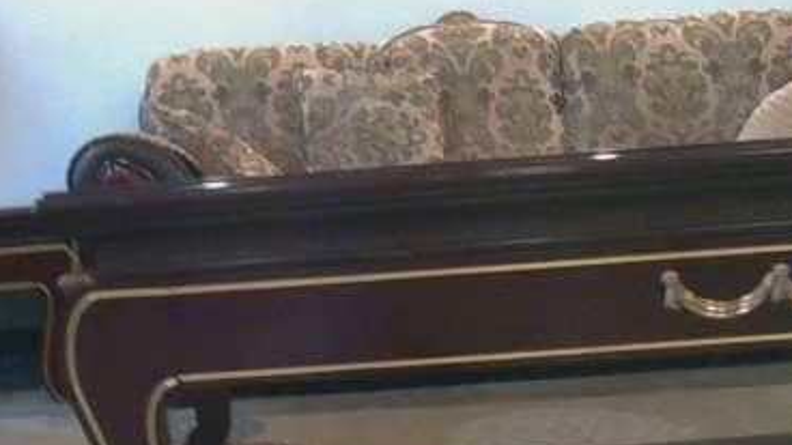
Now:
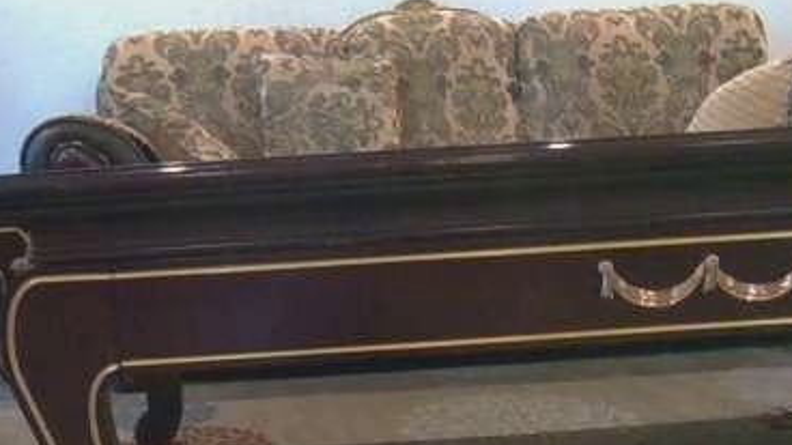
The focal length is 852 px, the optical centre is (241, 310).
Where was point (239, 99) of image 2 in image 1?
[282, 116]
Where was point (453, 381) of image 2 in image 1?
[502, 396]
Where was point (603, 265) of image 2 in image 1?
[667, 276]
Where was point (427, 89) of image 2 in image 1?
[470, 102]
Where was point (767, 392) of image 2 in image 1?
out of view
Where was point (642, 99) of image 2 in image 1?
[690, 109]
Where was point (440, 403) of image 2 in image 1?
[490, 417]
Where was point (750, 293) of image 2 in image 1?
out of view
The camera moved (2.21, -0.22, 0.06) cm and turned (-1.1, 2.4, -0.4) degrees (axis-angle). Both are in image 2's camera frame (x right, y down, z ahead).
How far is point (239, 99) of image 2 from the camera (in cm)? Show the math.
In image 1: (282, 116)
Lens distortion: small
Corrected for the turn = (282, 116) rotated by (1.1, -2.4, 0.4) degrees = (248, 99)
Shift in x = 248 − 239 = 9 px, too small to triangulate
Depth by eye ≈ 254.8 cm
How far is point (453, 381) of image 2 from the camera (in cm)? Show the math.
In image 1: (502, 396)
Lens distortion: small
Corrected for the turn = (502, 396) rotated by (1.1, -2.4, 0.4) degrees = (462, 380)
Shift in x = 462 − 453 = 9 px, too small to triangulate
Depth by eye ≈ 197.0 cm
